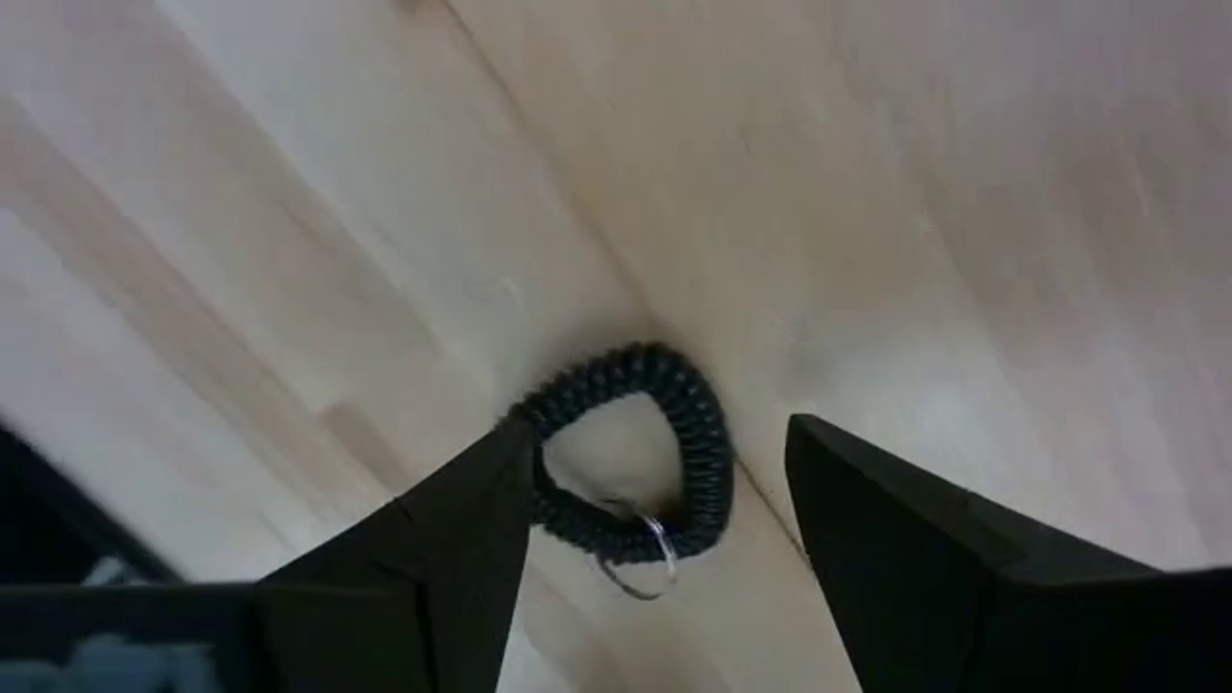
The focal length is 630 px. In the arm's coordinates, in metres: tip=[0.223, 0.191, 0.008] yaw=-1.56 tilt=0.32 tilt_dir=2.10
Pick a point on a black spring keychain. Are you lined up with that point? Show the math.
Black spring keychain: pixel (636, 368)
Where the gripper would land: (686, 408)
Gap right in the picture: about -0.011 m
Gap up in the picture: about 0.007 m
Picture right, in the arm's axes = (cos(yaw), sin(yaw)) = (cos(-1.56), sin(-1.56)) = (0.011, -1.000)
Picture up, in the arm's axes = (-sin(yaw), cos(yaw)) = (1.000, 0.011)
Move = gap right * picture right + gap up * picture up = -0.011 * (0.011, -1.000) + 0.007 * (1.000, 0.011) = (0.007, 0.011) m
New position = tip + move = (0.223, 0.191) + (0.007, 0.011) = (0.230, 0.202) m
Distance to move = sqrt(0.007^2 + 0.011^2) = 0.013 m
Lined up (within 0.02 m)? 0.013 < 0.02, so yes
